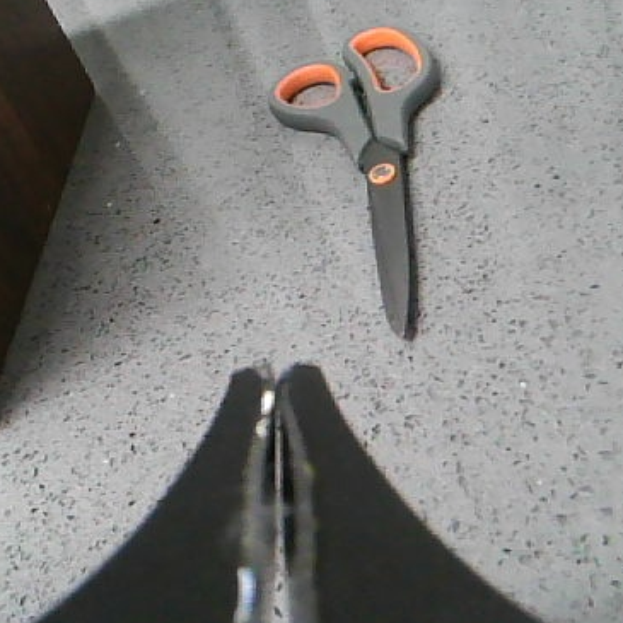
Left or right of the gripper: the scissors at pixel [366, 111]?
Right
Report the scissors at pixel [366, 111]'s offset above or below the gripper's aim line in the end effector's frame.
25 millimeters down
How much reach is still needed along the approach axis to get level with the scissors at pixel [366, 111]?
Approx. 273 millimeters
